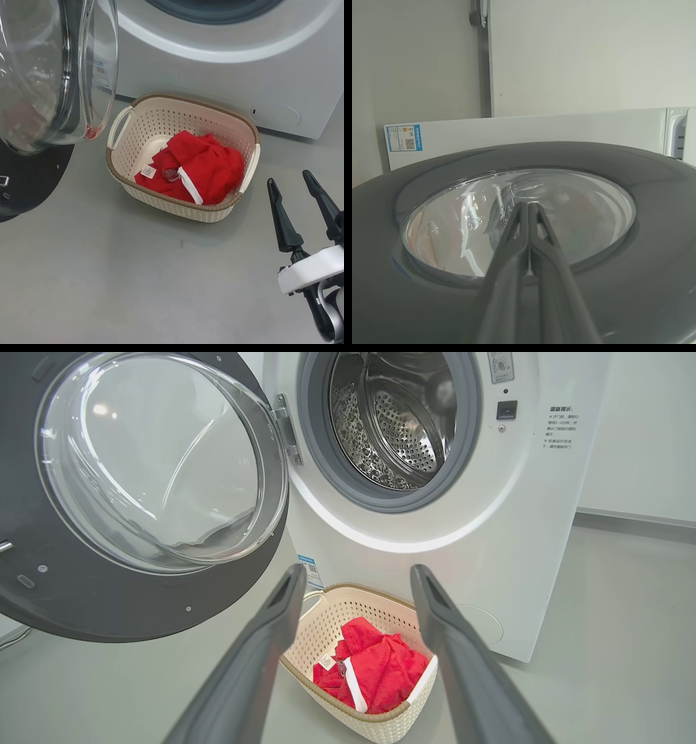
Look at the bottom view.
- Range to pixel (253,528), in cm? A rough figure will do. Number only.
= 46
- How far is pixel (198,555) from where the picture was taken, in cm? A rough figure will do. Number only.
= 37
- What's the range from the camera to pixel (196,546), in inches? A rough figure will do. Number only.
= 15
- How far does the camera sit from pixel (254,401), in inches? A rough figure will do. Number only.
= 16
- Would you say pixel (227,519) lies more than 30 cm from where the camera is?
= yes
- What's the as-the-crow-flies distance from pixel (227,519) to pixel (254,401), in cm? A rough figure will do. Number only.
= 19
